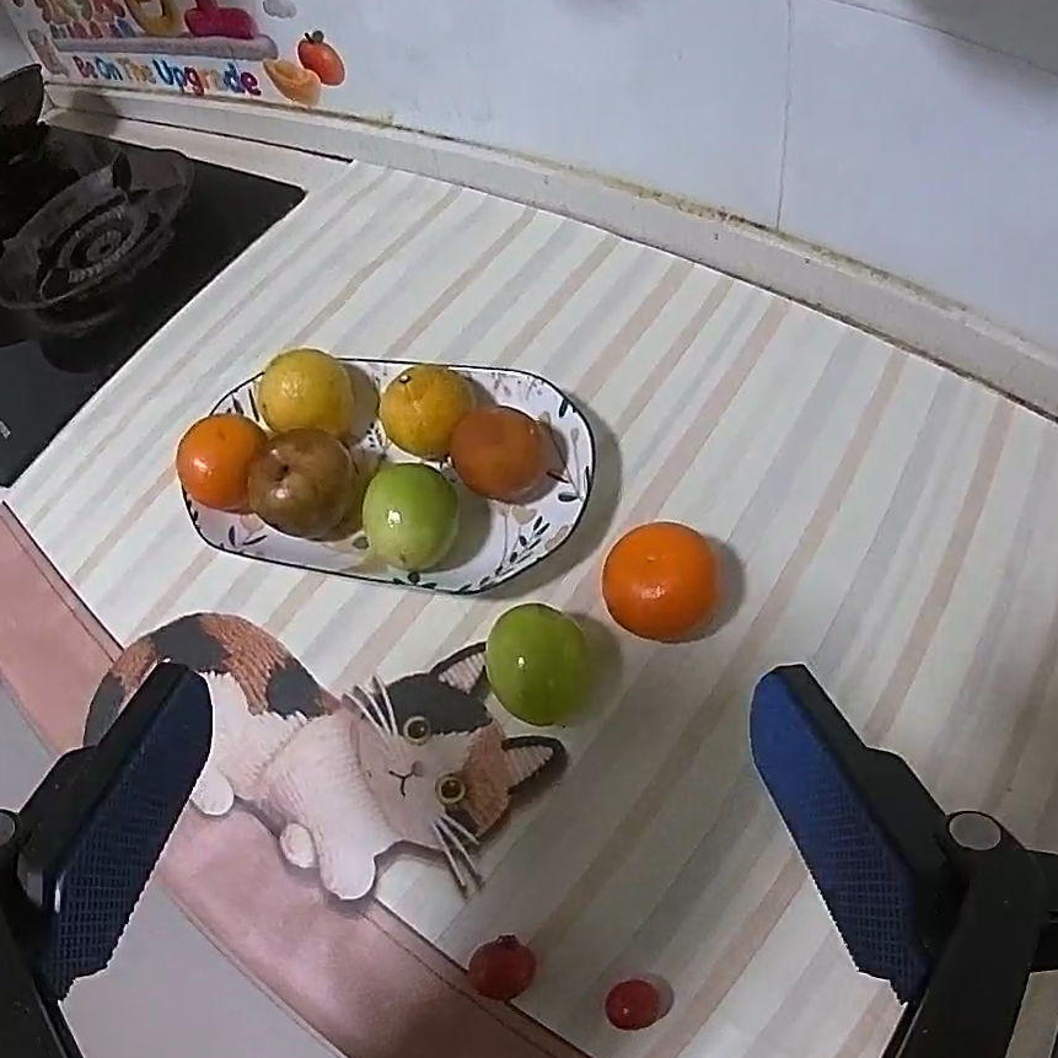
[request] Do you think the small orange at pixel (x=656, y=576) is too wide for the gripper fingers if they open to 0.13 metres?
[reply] No.
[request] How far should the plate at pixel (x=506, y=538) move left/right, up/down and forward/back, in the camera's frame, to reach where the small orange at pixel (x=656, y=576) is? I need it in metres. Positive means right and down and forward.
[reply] (0.073, 0.013, -0.072)
